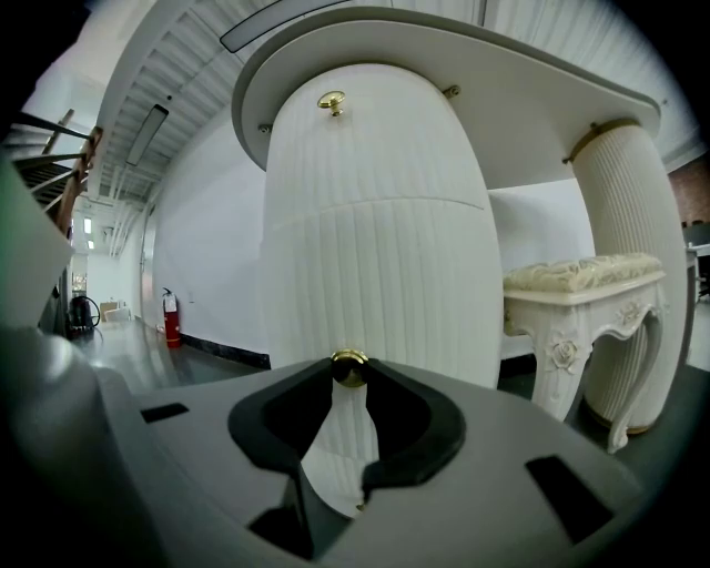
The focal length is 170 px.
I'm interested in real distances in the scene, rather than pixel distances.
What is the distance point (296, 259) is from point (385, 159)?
0.351 ft

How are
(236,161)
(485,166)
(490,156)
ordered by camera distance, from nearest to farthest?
(490,156) < (485,166) < (236,161)

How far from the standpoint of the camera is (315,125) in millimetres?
128

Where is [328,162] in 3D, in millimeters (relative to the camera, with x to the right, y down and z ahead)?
(-20, -97, 122)

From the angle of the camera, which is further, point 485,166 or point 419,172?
point 485,166

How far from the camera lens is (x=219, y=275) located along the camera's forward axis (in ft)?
2.93

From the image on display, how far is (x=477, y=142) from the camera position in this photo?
0.896ft

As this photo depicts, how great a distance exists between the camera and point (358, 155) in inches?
4.58

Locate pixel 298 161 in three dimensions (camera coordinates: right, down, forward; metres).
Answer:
(-0.051, -0.112, 0.136)

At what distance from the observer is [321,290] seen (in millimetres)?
123

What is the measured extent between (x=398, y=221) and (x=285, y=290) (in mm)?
103

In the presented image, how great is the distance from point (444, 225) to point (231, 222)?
3.819 ft

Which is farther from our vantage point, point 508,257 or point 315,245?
point 508,257

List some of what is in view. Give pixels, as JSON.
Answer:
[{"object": "red fire extinguisher", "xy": [172, 316]}, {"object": "curved tabletop", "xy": [533, 68]}]

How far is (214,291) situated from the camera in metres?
0.91

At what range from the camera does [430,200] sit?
0.372 ft

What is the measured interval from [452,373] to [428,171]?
6.33 inches

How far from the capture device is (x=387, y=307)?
4.55 inches
